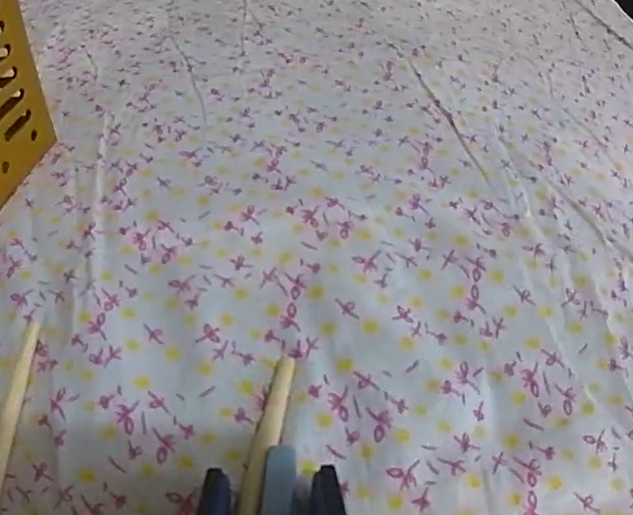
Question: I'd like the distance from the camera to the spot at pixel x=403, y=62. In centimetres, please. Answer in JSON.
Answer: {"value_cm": 26.8}

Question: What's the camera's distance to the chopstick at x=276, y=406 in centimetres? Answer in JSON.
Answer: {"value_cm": 13.8}

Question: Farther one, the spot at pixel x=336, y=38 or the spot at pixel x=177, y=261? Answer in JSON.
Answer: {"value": "spot at pixel x=336, y=38"}

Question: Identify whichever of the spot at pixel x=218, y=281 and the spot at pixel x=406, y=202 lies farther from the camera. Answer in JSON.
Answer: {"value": "spot at pixel x=406, y=202"}

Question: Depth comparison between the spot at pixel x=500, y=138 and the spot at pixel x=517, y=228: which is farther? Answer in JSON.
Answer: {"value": "spot at pixel x=500, y=138"}

